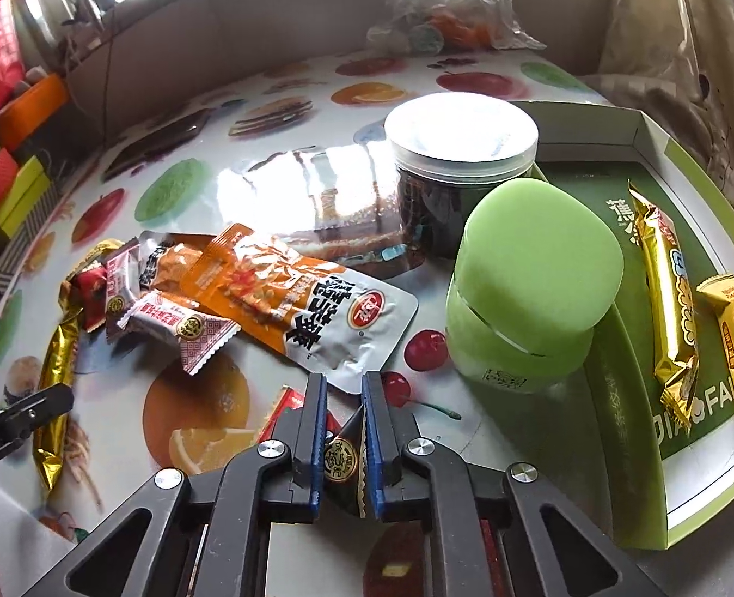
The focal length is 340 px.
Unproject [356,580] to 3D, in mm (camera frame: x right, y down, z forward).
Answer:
(-1, 102, 90)

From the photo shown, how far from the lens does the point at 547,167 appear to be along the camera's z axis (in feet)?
0.612

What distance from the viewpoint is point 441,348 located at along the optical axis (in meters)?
0.137

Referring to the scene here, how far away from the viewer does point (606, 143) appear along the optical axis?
0.627 feet

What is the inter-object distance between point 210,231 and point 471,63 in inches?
14.31

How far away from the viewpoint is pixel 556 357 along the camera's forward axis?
3.40 inches

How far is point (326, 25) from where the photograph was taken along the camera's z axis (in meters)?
0.409

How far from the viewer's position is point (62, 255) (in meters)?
0.247

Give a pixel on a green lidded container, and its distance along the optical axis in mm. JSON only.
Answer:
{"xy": [531, 283], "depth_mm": 76}

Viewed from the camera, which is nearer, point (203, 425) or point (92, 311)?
point (203, 425)

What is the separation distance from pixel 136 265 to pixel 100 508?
15.7 cm

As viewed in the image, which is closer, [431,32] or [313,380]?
[313,380]

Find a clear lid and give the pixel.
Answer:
(455,165)

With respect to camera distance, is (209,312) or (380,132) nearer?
(209,312)

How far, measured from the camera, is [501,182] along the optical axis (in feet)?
0.386

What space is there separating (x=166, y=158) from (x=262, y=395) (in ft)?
1.029

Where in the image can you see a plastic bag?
(444,5)

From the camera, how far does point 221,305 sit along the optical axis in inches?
6.28

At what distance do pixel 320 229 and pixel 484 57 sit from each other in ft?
1.197

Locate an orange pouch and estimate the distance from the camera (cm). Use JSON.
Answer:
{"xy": [287, 300], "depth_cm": 15.2}

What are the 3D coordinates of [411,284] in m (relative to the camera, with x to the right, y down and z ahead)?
(0.021, -0.007, 0.157)

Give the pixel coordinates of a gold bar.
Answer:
(665, 300)
